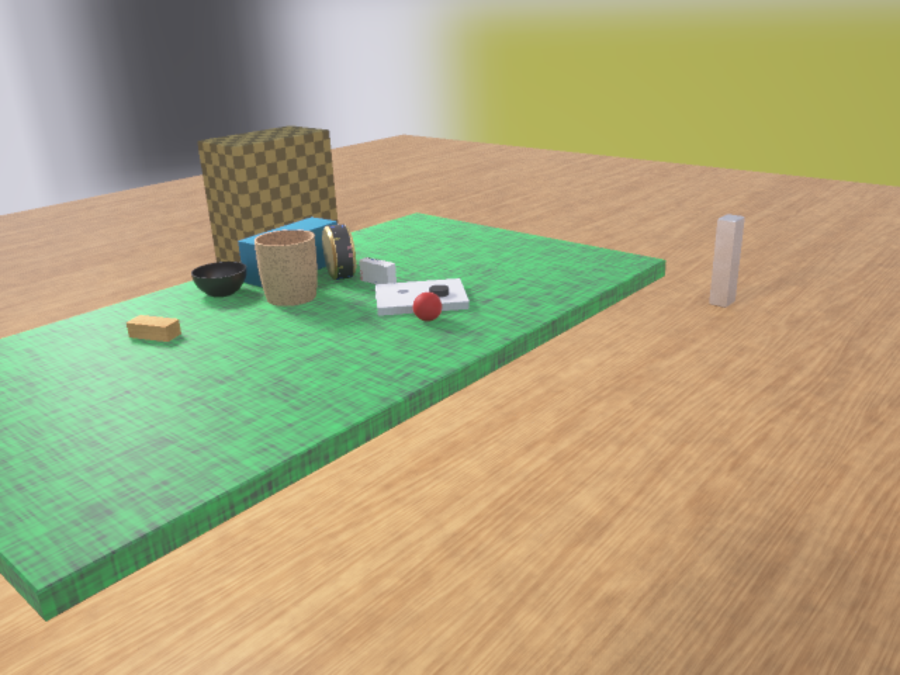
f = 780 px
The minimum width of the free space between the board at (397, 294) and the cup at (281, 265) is 0.086 meters.
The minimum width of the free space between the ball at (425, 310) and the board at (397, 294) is 0.013 meters.
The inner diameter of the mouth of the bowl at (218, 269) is 0.079 meters.
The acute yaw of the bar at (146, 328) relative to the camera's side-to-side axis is 19°.
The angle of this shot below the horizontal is 23°.
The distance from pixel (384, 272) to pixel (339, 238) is 0.086 meters.
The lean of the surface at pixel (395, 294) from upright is 87°.
